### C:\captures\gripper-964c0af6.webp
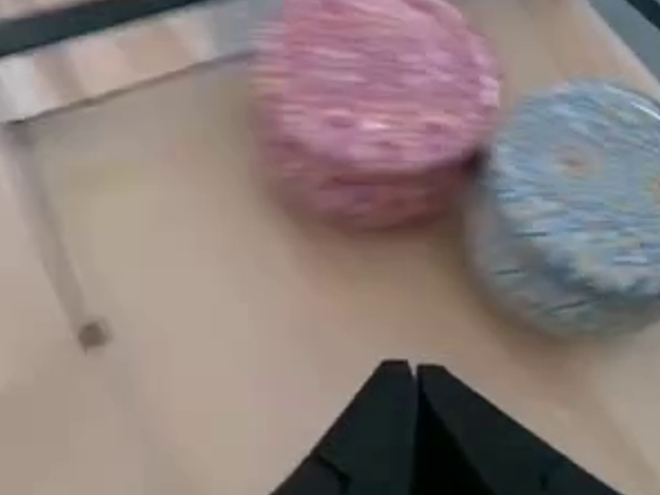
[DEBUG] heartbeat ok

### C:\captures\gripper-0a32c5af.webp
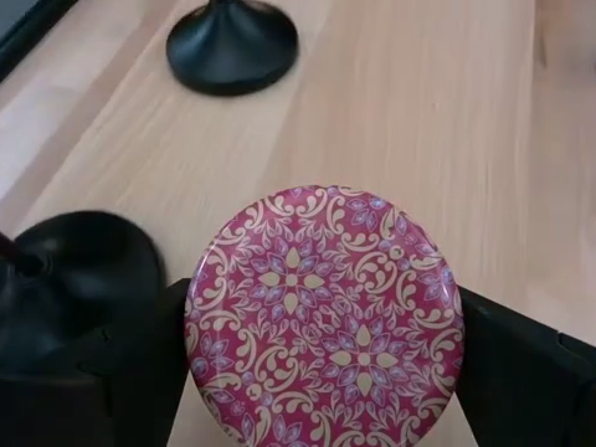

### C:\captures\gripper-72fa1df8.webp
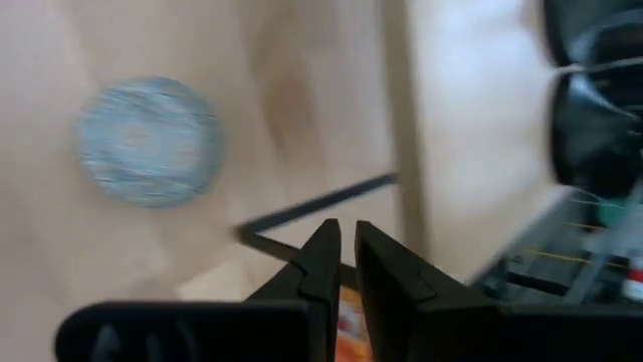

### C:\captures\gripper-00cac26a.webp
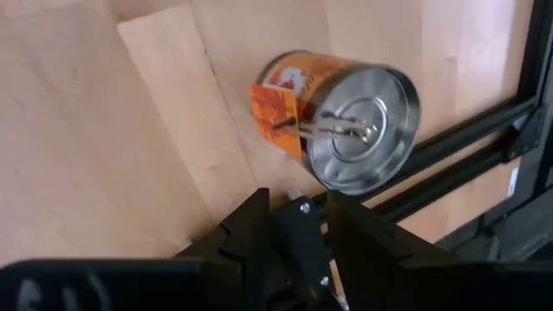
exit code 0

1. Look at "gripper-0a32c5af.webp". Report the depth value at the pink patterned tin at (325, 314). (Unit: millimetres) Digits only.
86
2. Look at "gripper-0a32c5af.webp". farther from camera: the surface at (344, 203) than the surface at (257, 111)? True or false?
False
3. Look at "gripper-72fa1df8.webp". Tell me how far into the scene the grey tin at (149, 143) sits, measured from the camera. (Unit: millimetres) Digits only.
182
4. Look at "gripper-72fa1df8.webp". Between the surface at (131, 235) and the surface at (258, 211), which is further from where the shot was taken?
surface at (258, 211)
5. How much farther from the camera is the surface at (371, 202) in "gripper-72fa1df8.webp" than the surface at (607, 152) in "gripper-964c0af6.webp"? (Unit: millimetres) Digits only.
129
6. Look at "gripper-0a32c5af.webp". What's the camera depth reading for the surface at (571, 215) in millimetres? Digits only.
336
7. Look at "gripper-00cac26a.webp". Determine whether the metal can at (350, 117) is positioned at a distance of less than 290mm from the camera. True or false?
True
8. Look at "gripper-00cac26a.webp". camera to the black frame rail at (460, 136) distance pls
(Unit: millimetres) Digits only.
309
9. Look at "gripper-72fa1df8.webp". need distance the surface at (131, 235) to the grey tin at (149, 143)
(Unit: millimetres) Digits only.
52
